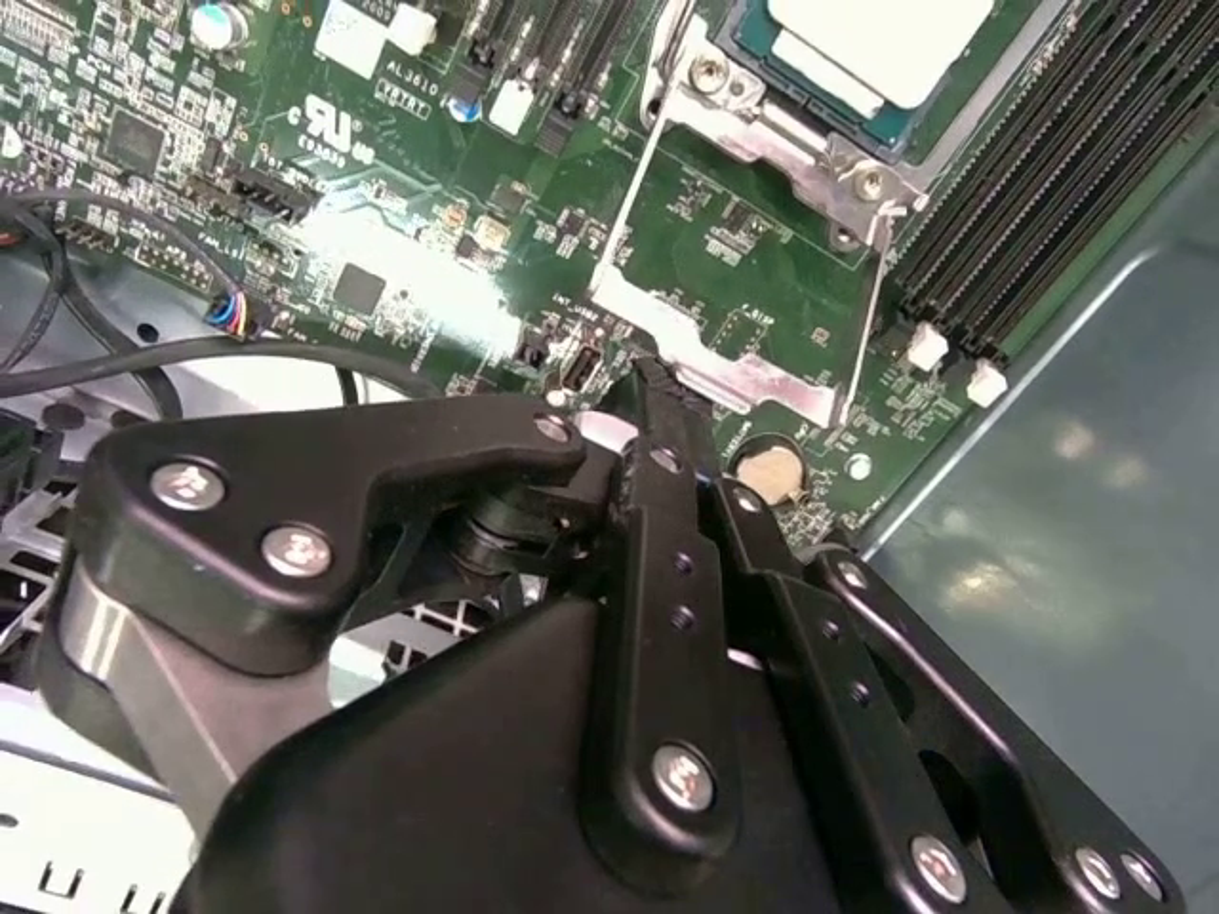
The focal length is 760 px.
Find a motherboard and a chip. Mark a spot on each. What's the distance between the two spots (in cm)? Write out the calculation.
Motherboard: at (831, 204), depth ≈ 18.3 cm
Chip: at (357, 290), depth ≈ 19.3 cm
Gap across the image ≈ 12.0 cm
Depth gap = 19.3 - 18.3 = 1.0 cm
Total distance = sqrt(gap across the image^2 + depth gap^2) = sqrt(12.0^2 + 1.0^2) = 12.0 cm
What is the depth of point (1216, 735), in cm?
19.3
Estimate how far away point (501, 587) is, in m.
0.110
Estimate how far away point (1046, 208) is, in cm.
18.5
